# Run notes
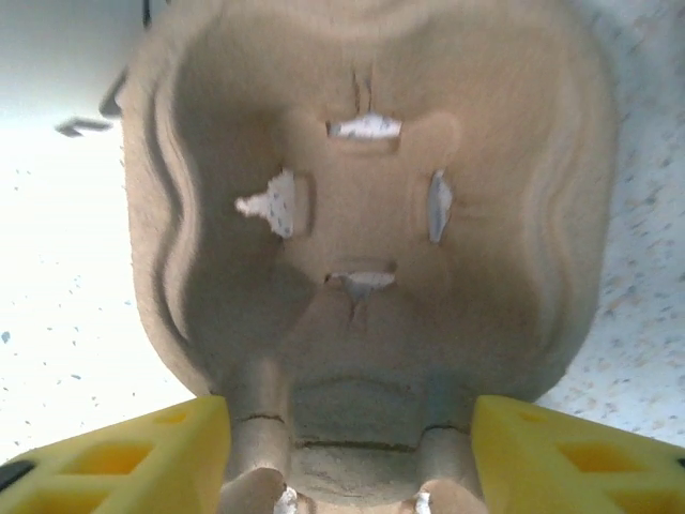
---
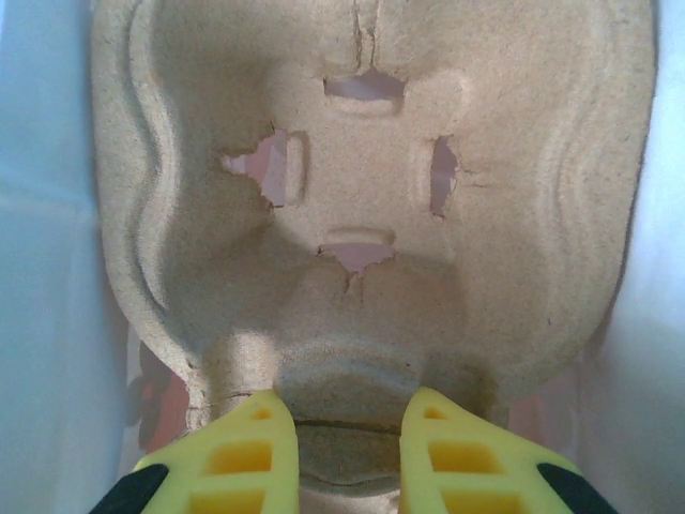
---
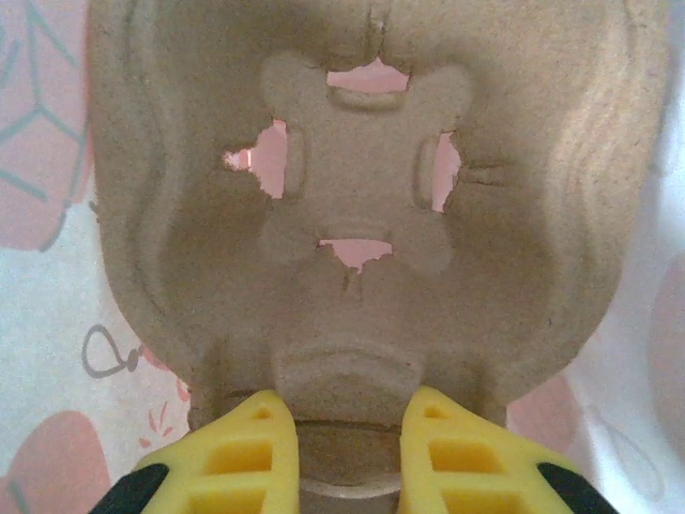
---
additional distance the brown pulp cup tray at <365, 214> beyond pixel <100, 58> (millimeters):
43
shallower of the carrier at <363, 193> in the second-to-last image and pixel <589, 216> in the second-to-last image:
pixel <589, 216> in the second-to-last image
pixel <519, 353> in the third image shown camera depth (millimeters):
86
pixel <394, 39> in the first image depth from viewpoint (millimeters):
89
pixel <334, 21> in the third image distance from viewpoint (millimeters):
91
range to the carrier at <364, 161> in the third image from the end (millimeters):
128
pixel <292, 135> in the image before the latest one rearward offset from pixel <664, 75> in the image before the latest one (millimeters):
40
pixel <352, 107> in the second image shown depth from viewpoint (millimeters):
110
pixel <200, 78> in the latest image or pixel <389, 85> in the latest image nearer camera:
pixel <200, 78> in the latest image
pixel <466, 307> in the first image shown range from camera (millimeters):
114
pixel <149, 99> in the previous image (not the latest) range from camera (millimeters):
80
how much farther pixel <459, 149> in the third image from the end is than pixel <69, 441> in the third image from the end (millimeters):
51
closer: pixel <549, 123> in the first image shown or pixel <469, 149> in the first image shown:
pixel <549, 123> in the first image shown
